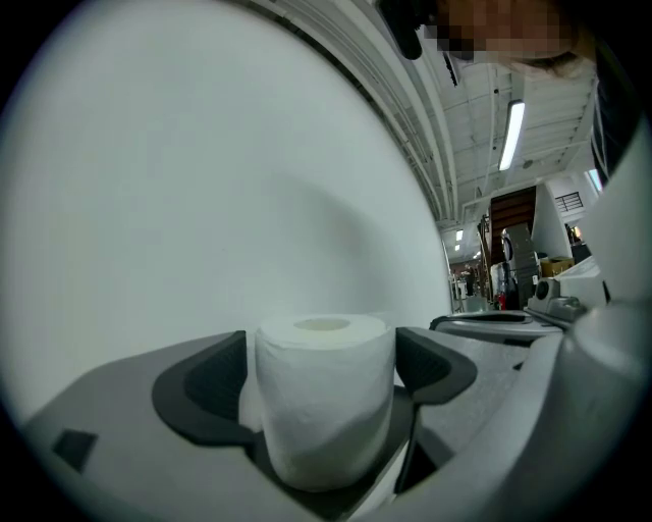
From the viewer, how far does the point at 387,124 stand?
1032 millimetres

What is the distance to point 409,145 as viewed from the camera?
118.3 cm

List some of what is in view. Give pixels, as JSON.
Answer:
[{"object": "roll", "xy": [324, 408]}]

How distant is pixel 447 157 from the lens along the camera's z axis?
1.508m

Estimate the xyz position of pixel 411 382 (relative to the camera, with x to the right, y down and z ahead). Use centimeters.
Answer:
(5.3, 7.3, 7.2)

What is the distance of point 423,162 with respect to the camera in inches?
54.52

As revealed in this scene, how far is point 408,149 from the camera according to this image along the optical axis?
1.237m

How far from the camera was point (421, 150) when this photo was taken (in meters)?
1.227

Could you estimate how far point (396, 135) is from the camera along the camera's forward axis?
1.109 metres

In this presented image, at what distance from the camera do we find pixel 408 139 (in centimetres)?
113.3
